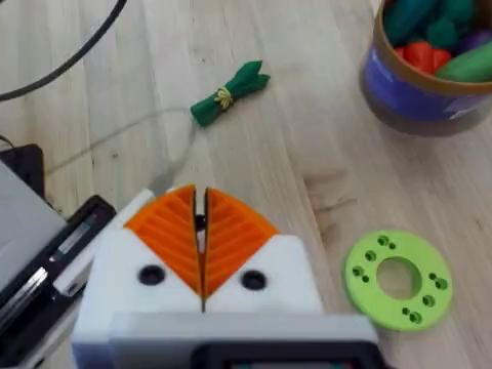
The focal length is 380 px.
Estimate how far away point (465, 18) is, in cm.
35.6
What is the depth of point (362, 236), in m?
0.37
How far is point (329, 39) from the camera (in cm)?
45.1
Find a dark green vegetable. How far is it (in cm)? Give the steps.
Position in the image: (231, 91)
Endpoints: (192, 117), (260, 72)
Size in the image = √((260 - 192)² + (117 - 72)²) = 82 px
True size ≈ 9.3 cm
Distance from the camera = focal length · true size / size in the image = 380 · 9.3 / 82 = 43.1 cm
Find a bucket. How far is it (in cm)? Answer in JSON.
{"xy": [432, 80], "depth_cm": 31.3}
